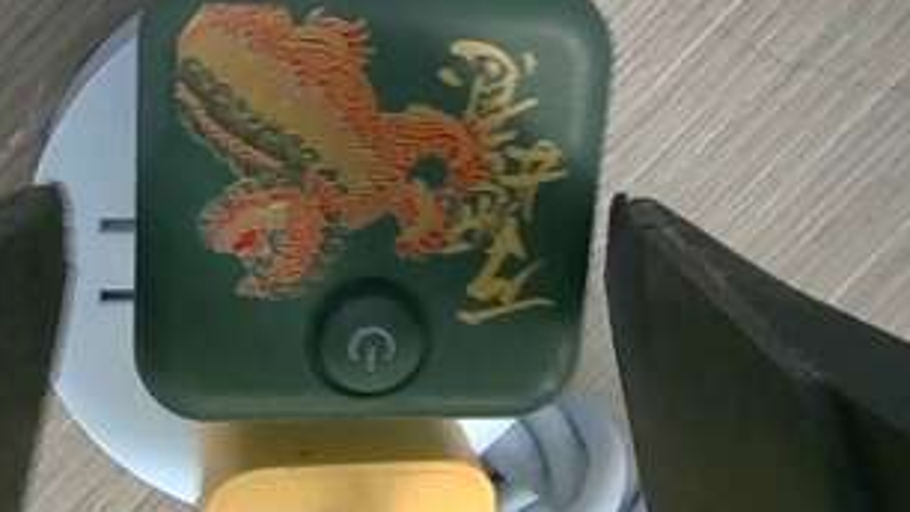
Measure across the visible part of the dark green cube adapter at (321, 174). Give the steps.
True span ≈ 5.5 cm
Opposite edges: (136, 172), (597, 179)
Span in the image = √((597 − 136)² + (179 − 172)²) = 461 px
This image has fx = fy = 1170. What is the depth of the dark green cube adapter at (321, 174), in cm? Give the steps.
Depth = focal length × true span ÷ span in the image = 1170 × 5.5 ÷ 461 = 14.0 cm
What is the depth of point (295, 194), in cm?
13.5
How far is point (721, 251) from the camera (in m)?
0.121
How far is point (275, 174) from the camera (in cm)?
13.4
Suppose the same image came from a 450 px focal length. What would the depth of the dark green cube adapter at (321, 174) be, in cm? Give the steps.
Depth = focal length × true span ÷ span in the image = 450 × 5.5 ÷ 461 = 5.4 cm
